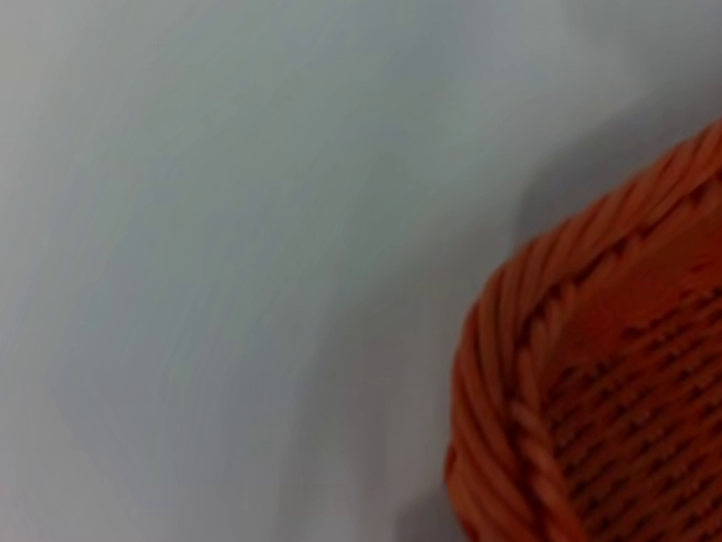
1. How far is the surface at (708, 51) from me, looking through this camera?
320 mm
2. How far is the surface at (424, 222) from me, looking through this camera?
264 mm
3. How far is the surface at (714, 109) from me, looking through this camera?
315 mm
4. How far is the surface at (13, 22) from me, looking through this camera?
232 mm
